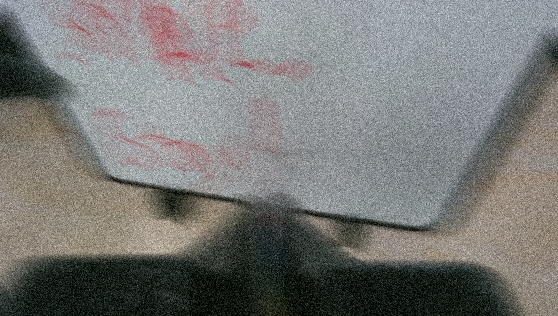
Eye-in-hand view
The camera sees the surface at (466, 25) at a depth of 0.128 metres.
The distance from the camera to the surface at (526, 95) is 0.142 metres.
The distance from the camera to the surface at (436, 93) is 0.151 metres.
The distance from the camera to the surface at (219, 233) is 0.092 metres.
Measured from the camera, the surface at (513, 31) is 0.126 metres away.
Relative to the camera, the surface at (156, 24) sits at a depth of 0.160 metres.
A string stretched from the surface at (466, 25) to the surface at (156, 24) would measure 0.155 metres.
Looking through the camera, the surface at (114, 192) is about 0.290 metres away.
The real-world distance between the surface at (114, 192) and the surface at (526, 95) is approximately 0.329 metres.
